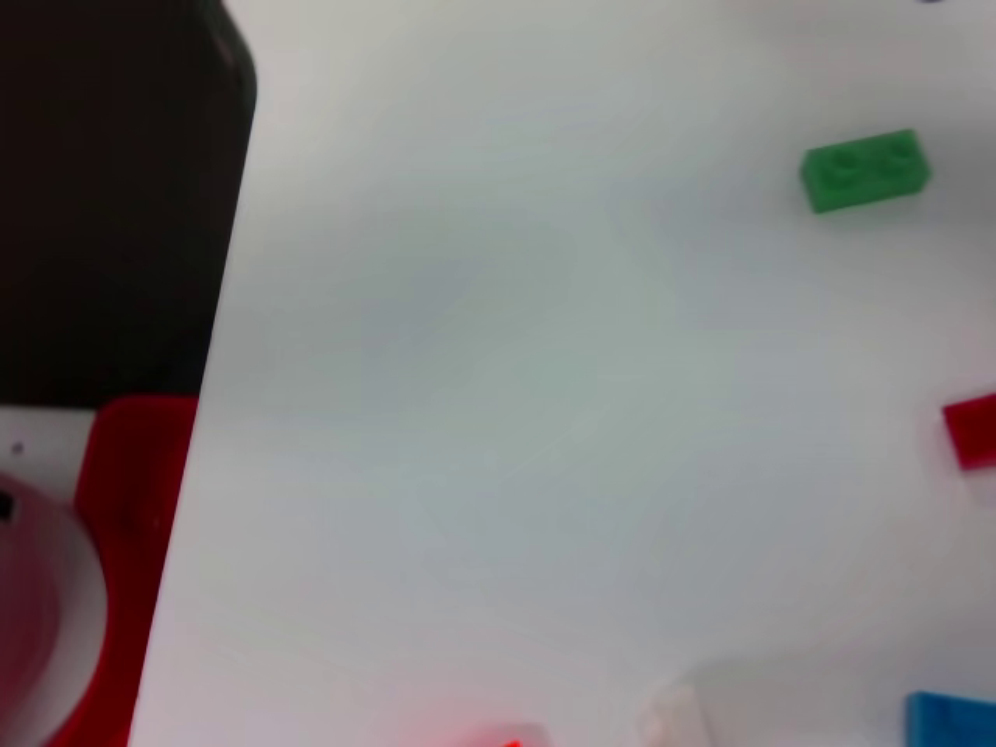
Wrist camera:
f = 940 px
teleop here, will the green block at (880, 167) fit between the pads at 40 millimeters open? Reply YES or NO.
YES.
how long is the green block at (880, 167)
33 millimeters.
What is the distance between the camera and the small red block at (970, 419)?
239 millimeters.
